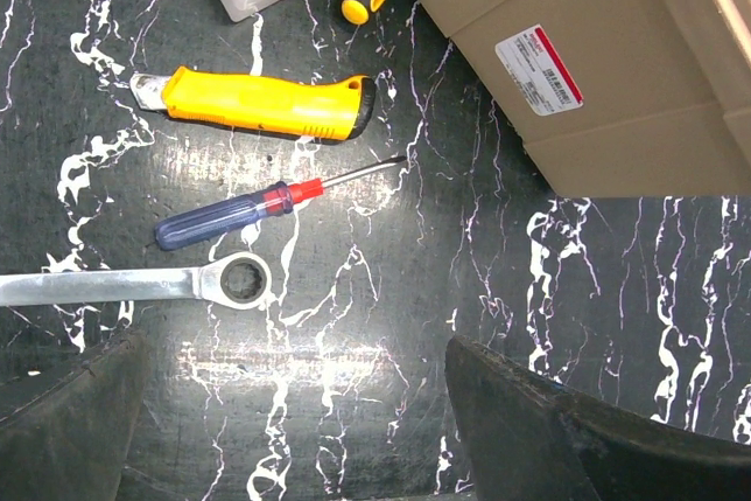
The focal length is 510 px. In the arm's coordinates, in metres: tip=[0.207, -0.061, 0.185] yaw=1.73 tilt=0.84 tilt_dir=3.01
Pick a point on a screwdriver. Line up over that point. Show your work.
Screwdriver: pixel (226, 215)
Spot straight below the gripper: (217, 292)
Gap right in the picture ≈ 0.004 m
Gap up in the picture ≈ 0.045 m
Picture right, in the arm's axes = (cos(yaw), sin(yaw)) = (cos(1.73), sin(1.73)) = (-0.159, 0.987)
Picture up, in the arm's axes = (-sin(yaw), cos(yaw)) = (-0.987, -0.159)
Move = gap right × picture right + gap up × picture up = 0.004 × (-0.159, 0.987) + 0.045 × (-0.987, -0.159) = (-0.045, -0.003) m
Goal = tip + move = (0.207, -0.061) + (-0.045, -0.003) = (0.162, -0.064) m
Length of the move = √((-0.045)² + (-0.003)²) = 0.045 m
Lined up before the move (within 0.02 m)? 0.045 ≥ 0.02, so no
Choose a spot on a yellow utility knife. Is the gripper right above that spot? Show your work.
Yellow utility knife: pixel (237, 101)
Spot straight below the gripper: (217, 292)
Gap right in the picture ≈ 0.011 m
Gap up in the picture ≈ 0.111 m
Picture right, in the arm's axes = (cos(yaw), sin(yaw)) = (cos(1.73), sin(1.73)) = (-0.159, 0.987)
Picture up, in the arm's axes = (-sin(yaw), cos(yaw)) = (-0.987, -0.159)
Move = gap right × picture right + gap up × picture up = 0.011 × (-0.159, 0.987) + 0.111 × (-0.987, -0.159) = (-0.111, -0.007) m
Goal = tip + move = (0.207, -0.061) + (-0.111, -0.007) = (0.096, -0.068) m
Length of the move = √((-0.111)² + (-0.007)²) = 0.111 m
Lined up (within 0.02 m)? 0.111 ≥ 0.02, so no
